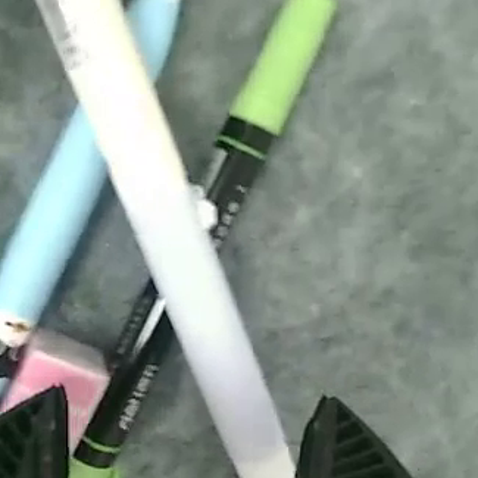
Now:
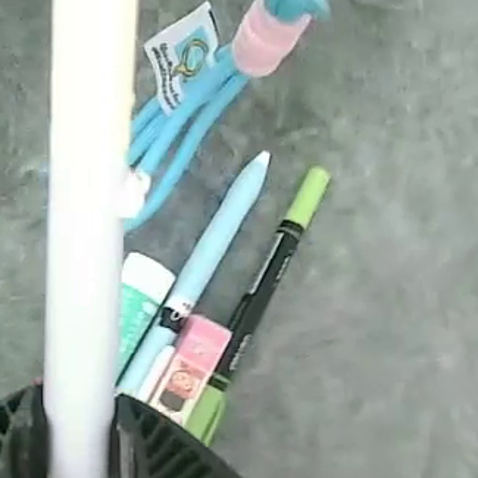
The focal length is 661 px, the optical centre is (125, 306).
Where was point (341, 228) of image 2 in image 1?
[362, 118]
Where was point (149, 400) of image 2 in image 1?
out of view
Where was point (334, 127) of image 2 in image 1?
out of view
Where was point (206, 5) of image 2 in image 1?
out of view
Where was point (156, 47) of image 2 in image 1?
out of view
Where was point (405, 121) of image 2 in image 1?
out of view
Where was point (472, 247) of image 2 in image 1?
out of view
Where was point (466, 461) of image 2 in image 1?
out of view
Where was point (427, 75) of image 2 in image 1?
out of view
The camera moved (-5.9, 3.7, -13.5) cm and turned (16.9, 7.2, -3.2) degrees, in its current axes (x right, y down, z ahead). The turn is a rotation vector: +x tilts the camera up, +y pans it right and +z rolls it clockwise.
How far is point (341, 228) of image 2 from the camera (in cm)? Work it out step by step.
Match in image 1: (362, 118)
Lens distortion: small
Without the rotation = (362, 118) rotated by (-16.9, -7.2, 3.2) degrees = (269, 331)
Parallax in y = 331 - 228 = 103 px
Pixels from centre = 331 - 306 = 25 px
Depth = (focal length · move down - pixels from centre · move ahead) / parallax = (661 · 3.7 - 25 · (-13.5)) / 103 = (2445.7 - (-337.5)) / 103 = 2783.2 / 103 = 27.0 cm
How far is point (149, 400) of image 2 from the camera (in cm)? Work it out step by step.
Match in image 1: out of view, so can't triangulate
Estimated depth ≈ 24.3 cm
